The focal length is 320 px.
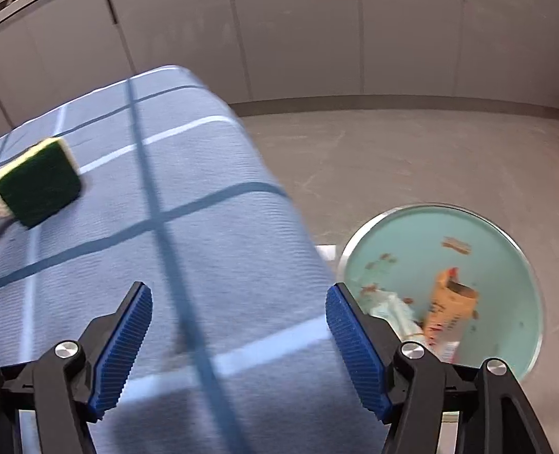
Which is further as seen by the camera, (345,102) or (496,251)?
(345,102)

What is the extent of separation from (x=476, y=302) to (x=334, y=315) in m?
0.316

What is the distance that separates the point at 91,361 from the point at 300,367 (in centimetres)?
8.5

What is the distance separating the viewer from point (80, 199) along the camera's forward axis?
0.711ft

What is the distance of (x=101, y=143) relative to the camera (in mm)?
268

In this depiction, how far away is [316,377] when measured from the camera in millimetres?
121

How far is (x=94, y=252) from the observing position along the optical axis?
0.590 ft

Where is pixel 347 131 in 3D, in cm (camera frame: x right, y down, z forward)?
(25.2, -33.8, 109.1)

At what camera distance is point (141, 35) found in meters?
0.897

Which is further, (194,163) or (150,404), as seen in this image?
(194,163)

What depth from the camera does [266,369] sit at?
0.411ft

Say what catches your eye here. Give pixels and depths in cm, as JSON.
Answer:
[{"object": "brown paper bag", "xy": [449, 308], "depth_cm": 31.5}, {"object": "pale green round bin", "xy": [488, 241], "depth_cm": 29.5}]

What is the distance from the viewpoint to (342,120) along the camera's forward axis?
1.134 m

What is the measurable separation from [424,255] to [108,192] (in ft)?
1.120

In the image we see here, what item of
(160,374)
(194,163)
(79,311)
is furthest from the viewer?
(194,163)

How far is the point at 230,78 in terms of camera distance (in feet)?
3.470

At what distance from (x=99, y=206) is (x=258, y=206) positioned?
12.1 centimetres

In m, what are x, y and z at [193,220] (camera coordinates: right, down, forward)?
(-0.052, -0.004, 0.189)
